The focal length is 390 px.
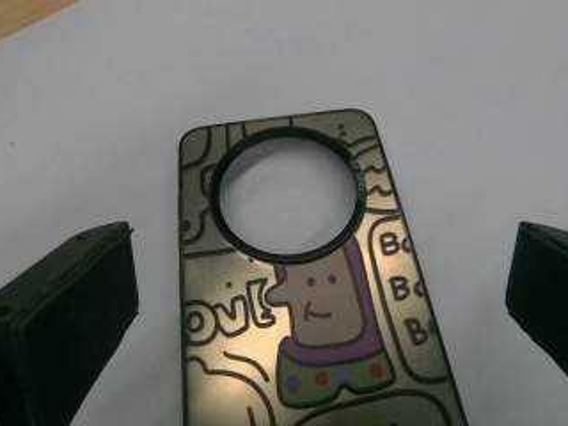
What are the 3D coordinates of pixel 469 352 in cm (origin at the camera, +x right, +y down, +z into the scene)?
(6.1, 4.6, 12.7)

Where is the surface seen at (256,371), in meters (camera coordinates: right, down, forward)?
(-0.008, 0.048, 0.116)

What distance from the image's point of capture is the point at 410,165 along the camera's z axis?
159 millimetres

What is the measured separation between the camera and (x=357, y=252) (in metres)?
0.131

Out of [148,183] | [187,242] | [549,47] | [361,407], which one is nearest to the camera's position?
[361,407]

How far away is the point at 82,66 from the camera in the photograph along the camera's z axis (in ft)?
0.618

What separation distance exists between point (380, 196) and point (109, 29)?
0.167 m

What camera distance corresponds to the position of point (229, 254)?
13.2 centimetres

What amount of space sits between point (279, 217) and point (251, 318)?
1.68 inches

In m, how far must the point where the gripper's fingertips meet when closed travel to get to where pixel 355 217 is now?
0.029

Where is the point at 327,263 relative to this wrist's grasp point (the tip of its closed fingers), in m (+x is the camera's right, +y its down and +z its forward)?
(0.006, 0.009, 0.016)

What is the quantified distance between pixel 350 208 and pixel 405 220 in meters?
0.023

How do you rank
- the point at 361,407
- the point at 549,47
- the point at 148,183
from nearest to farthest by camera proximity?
the point at 361,407
the point at 148,183
the point at 549,47

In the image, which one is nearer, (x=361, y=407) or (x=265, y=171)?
(x=361, y=407)

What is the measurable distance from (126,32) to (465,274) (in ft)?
0.644

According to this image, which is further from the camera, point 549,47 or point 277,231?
point 549,47

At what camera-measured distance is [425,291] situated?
12.5cm

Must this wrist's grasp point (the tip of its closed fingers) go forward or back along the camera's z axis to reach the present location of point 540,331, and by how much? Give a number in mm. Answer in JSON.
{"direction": "back", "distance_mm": 30}

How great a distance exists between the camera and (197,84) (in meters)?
0.181

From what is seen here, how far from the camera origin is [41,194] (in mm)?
157

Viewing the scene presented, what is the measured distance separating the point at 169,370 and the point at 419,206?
10.8 centimetres

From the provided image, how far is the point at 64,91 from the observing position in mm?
181

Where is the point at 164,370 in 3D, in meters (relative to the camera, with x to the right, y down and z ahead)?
(-0.040, 0.052, 0.126)

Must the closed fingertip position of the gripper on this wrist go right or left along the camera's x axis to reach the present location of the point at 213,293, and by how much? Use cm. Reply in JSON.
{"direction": "left", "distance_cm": 3.2}

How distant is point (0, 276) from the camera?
5.59 inches
